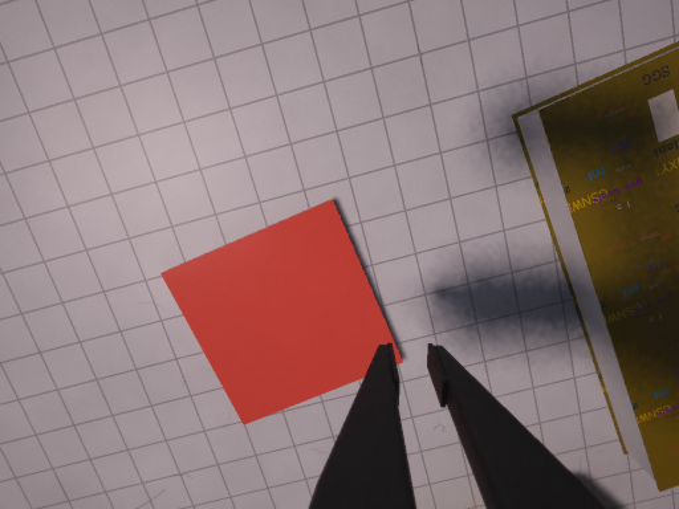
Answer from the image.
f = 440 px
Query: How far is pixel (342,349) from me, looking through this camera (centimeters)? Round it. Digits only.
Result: 22
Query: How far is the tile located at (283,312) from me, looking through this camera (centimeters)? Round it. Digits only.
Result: 22
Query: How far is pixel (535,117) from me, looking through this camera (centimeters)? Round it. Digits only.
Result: 18
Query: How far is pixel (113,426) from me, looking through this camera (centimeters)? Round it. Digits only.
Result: 24
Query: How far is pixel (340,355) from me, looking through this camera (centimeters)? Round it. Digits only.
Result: 22
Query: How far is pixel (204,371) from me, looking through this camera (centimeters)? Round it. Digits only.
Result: 23
